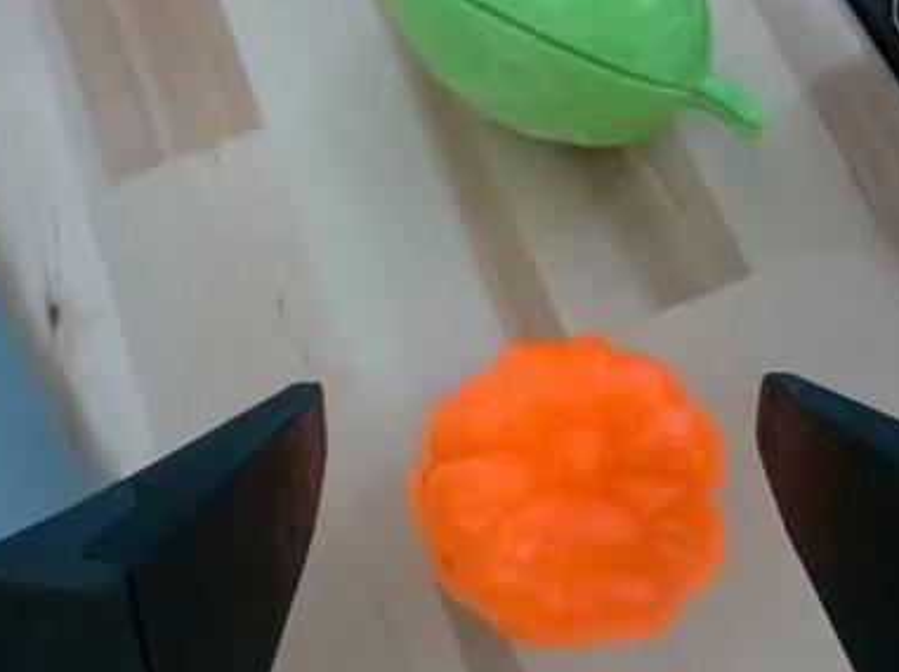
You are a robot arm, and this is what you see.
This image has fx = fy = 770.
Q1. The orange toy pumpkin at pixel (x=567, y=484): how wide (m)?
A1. 0.050 m

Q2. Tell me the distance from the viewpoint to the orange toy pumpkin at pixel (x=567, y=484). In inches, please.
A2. 4.6 in

